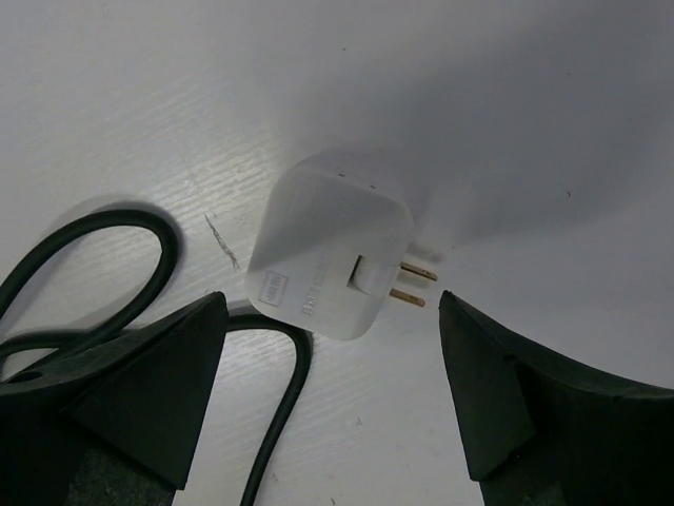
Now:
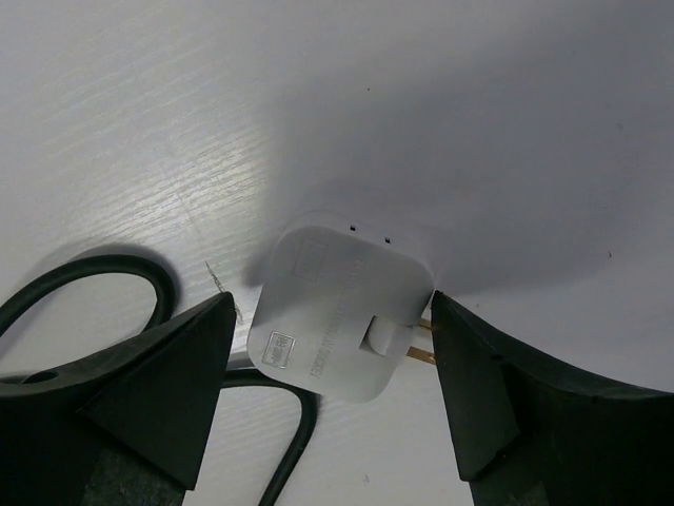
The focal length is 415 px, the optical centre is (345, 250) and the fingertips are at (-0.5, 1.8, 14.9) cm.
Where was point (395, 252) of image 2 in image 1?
[379, 195]
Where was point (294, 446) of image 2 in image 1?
[290, 390]
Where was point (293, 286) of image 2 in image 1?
[286, 228]
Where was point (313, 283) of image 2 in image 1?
[304, 224]
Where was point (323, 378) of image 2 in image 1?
[315, 316]
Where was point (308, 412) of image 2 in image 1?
[302, 354]
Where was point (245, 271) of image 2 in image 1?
[242, 219]
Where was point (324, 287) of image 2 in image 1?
[314, 228]
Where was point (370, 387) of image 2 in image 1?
[357, 325]
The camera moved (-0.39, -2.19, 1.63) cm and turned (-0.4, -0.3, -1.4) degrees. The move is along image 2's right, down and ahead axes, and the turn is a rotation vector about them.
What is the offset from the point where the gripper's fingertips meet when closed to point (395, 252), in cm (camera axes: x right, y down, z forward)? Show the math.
Same point in image 1: (379, 195)
Lens distortion: small
Without the rotation = (379, 195) rotated by (0.4, 0.3, 1.4) degrees = (383, 193)
Disparity in y = 193 - 252 = -59 px
Pixels from centre = 193 - 250 = -57 px
Depth = (focal length * move down - pixels from centre * move ahead) / disparity = (415 * (-2.19) - (-57) * 1.63) / (-59) = (-908.85 - (-92.91)) / (-59) = -815.94 / (-59) = 13.8 cm
Right of the camera = (x - centre x) * depth / focal length = (395 - 345) * 13.8 / 415 = 1.7 cm
Down from the camera = (y - centre y) * depth / focal length = (252 - 250) * 13.8 / 415 = 0.1 cm
Offset = (right, down, depth) - fingertips = (1.7, 0.1, 13.8) - (-0.5, 1.8, 14.9) = (2.2, -1.7, -1.1) cm
Would closing now pinch that exact spot? no
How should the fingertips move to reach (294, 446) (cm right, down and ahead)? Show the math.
Same point in image 1: (290, 390)
Lens distortion: small
Without the rotation = (290, 390) rotated by (0.4, 0.3, 1.4) degrees = (289, 385)
Disparity in y = 385 - 446 = -61 px
Pixels from centre = 385 - 250 = 135 px
Depth = (focal length * move down - pixels from centre * move ahead) / disparity = (415 * (-2.19) - 135 * 1.63) / (-61) = (-908.85 - 220.05) / (-61) = -1128.9 / (-61) = 18.5 cm
Right of the camera = (x - centre x) * depth / focal length = (294 - 345) * 18.5 / 415 = -2.3 cm
Down from the camera = (y - centre y) * depth / focal length = (446 - 250) * 18.5 / 415 = 8.7 cm
Offset = (right, down, depth) - fingertips = (-2.3, 8.7, 18.5) - (-0.5, 1.8, 14.9) = (-1.8, 6.9, 3.6) cm
Would closing now pinch that exact spot? no
